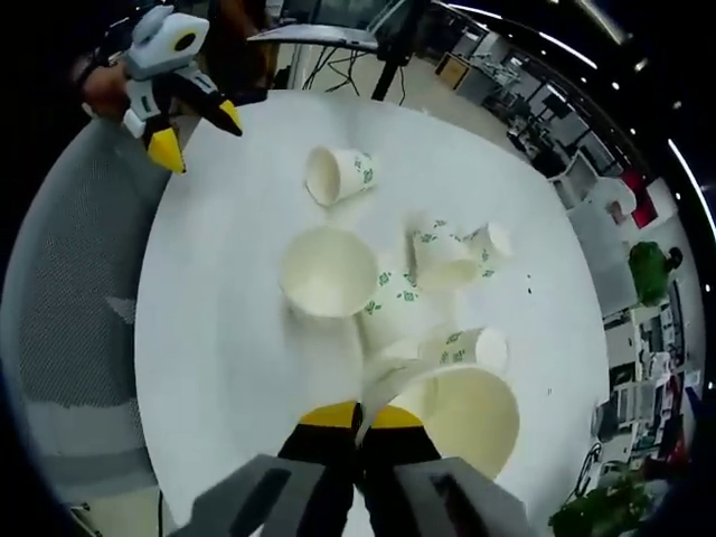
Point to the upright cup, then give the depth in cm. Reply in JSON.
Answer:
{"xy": [327, 272], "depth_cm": 17.6}

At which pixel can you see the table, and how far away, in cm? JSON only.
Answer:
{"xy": [213, 336], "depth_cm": 19.8}

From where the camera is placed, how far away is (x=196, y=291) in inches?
8.08

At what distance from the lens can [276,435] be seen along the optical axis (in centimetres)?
18.5

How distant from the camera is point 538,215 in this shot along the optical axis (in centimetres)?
51.3

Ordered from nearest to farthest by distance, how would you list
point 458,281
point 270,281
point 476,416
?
point 476,416 → point 270,281 → point 458,281

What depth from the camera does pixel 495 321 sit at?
0.313 m

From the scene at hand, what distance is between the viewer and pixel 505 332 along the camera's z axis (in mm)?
313

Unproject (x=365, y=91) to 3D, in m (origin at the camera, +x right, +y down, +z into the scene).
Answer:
(0.061, -2.089, 1.843)

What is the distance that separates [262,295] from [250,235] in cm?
7.5

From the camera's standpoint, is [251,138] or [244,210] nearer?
[244,210]

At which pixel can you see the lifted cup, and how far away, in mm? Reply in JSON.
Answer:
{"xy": [470, 416], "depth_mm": 121}

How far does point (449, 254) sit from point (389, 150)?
10.12 inches

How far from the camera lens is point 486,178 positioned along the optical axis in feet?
1.512

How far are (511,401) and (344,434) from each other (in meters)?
0.096

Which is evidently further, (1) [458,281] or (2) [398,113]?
(2) [398,113]

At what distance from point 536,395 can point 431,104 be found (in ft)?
10.334

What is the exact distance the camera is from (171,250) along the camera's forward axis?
0.207 metres

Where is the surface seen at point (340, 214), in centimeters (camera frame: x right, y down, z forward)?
(-2.4, -9.5, 29.0)

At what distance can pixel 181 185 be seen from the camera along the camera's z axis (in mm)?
234
